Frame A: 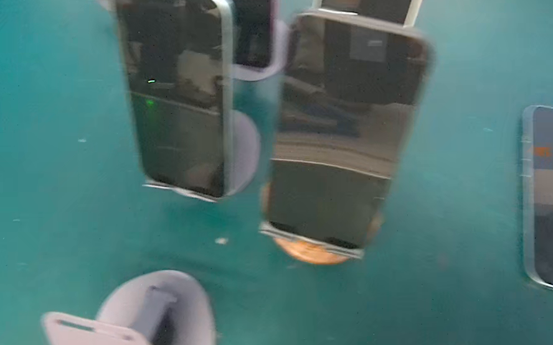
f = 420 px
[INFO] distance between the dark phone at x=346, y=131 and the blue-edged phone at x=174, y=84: 10.9 centimeters
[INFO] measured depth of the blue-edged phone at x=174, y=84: 25.6 centimeters
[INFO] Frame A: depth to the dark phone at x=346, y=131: 22.7 centimeters
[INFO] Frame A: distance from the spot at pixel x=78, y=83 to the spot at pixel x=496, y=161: 38.6 centimeters
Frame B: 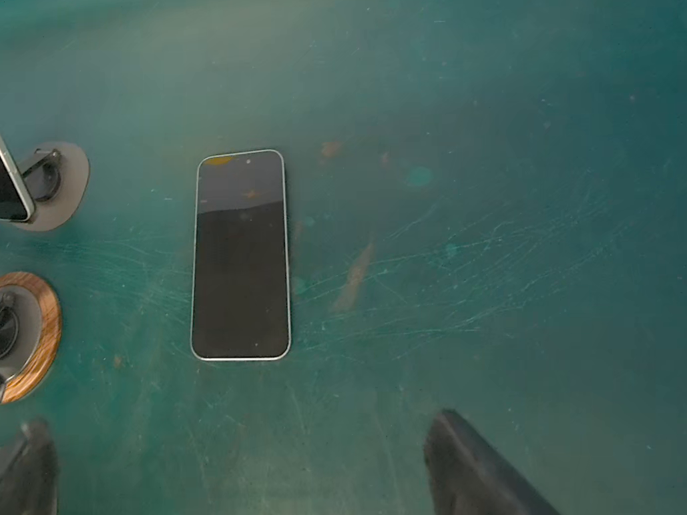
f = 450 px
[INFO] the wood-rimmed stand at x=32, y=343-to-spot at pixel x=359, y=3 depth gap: 8.9 centimeters
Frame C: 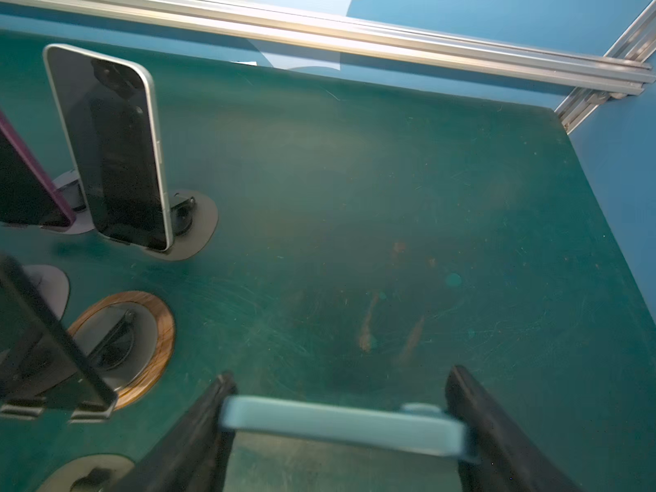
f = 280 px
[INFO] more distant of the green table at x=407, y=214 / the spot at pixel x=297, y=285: The green table at x=407, y=214
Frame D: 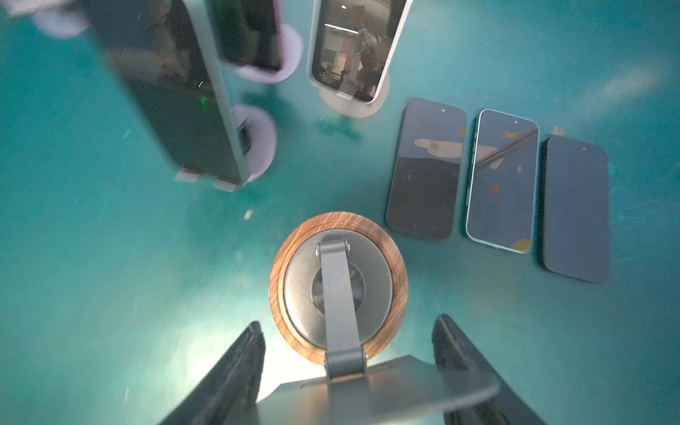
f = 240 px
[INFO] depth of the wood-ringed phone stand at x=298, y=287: 15.1 centimeters
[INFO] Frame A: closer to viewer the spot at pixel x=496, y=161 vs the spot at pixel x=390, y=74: The spot at pixel x=390, y=74
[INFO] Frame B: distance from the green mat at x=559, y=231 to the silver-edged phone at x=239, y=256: 21.4 centimeters
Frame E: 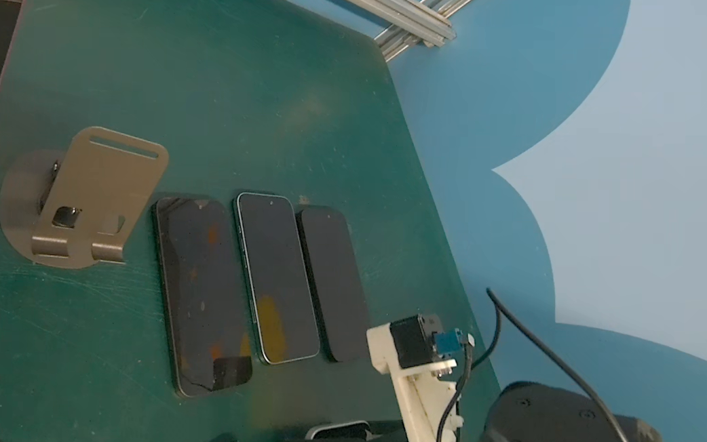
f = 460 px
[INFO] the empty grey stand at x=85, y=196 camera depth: 23.1 centimeters
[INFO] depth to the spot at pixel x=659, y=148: 63.6 centimeters
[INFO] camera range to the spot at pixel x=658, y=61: 63.4 centimeters
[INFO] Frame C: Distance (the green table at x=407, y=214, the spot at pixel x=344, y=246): 9.4 centimeters
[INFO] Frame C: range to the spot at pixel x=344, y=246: 31.8 centimeters
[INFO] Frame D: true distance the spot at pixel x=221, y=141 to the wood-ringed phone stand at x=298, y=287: 11.4 centimeters
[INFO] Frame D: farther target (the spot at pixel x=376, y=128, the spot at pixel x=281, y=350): The spot at pixel x=376, y=128
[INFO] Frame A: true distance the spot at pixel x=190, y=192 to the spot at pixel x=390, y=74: 17.5 centimeters
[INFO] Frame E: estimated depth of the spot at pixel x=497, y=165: 73.4 centimeters
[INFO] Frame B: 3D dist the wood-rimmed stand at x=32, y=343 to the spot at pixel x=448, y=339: 29.5 centimeters
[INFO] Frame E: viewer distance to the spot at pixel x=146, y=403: 29.3 centimeters
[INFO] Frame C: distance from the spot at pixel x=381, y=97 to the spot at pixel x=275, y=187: 23.5 centimeters
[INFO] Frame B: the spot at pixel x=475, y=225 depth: 34.0 centimeters
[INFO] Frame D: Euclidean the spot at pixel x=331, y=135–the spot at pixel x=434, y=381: 23.3 centimeters
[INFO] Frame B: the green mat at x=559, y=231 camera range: 33.9 centimeters
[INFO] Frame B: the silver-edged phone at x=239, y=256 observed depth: 32.9 centimeters
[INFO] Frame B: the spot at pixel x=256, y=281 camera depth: 32.5 centimeters
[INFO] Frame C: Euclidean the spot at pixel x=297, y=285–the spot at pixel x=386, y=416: 22.8 centimeters
